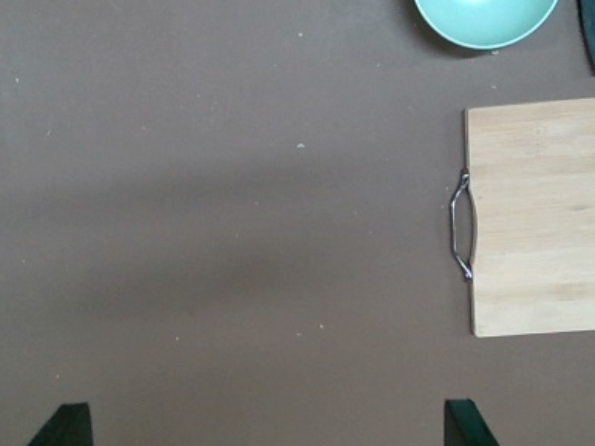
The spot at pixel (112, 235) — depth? Approximately 63 cm.
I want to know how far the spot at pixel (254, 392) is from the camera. Approximately 66 cm.
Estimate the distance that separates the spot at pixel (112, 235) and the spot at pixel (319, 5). Approximately 31 cm.
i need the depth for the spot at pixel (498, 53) Approximately 56 cm.
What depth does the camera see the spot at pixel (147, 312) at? Approximately 65 cm.
